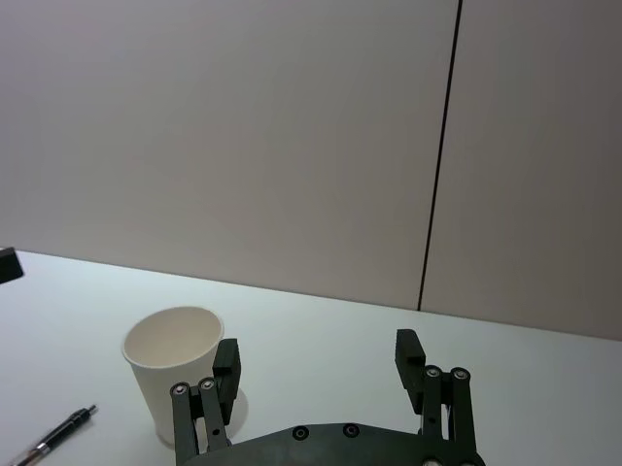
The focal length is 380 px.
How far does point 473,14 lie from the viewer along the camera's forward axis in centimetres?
40.8

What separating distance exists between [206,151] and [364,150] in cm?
23.8

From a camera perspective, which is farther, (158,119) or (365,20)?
(158,119)

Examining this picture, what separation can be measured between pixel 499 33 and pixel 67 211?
74.3cm

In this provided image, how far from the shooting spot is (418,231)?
1.756 ft

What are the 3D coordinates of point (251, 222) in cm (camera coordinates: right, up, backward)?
(-9.2, 1.7, -60.7)

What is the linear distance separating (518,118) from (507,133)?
19mm

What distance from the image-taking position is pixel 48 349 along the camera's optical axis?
0.523 meters

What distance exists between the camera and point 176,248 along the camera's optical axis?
2.212 feet

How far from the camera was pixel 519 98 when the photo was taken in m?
0.431

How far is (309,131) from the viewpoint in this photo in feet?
1.695

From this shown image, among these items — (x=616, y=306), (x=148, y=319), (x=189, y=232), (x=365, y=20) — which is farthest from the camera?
(x=189, y=232)

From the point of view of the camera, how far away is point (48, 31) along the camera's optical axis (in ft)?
1.837

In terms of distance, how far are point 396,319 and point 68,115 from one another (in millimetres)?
613

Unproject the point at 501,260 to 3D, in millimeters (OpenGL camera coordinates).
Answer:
(263, -37, -520)

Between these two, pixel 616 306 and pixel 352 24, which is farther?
pixel 616 306

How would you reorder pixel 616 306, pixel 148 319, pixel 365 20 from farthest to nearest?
pixel 616 306
pixel 365 20
pixel 148 319

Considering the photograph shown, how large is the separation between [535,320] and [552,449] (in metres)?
0.192

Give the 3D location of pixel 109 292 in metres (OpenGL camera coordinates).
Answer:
(-0.336, -0.100, -0.639)

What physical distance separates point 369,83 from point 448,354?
36.8 cm

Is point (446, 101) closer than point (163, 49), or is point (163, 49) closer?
point (446, 101)

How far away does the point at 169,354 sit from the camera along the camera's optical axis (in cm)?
39.1

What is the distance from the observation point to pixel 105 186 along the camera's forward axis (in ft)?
2.160
